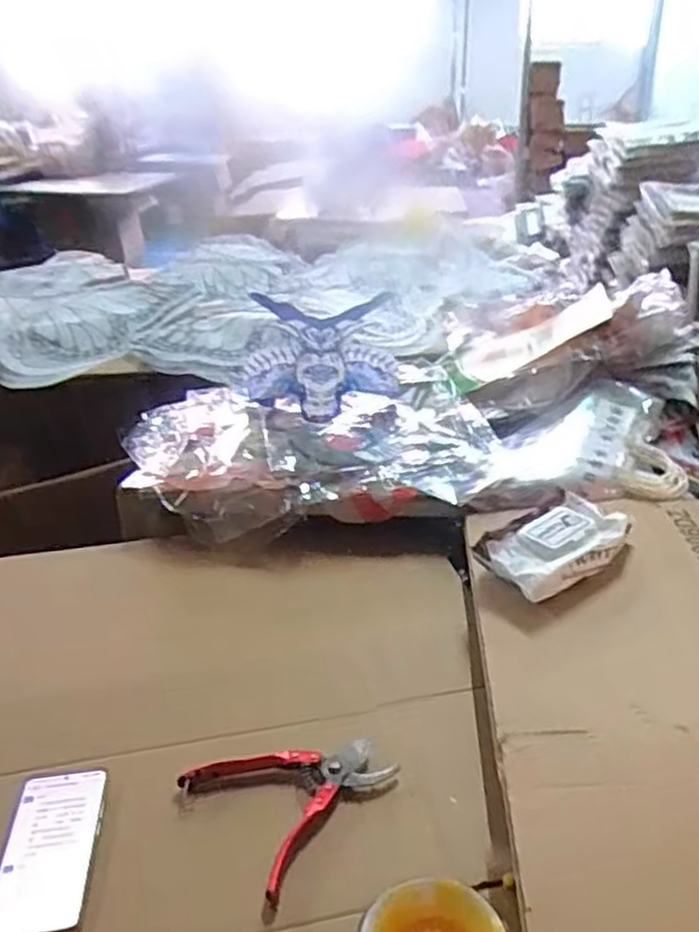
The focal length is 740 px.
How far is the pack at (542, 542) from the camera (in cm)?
89.7
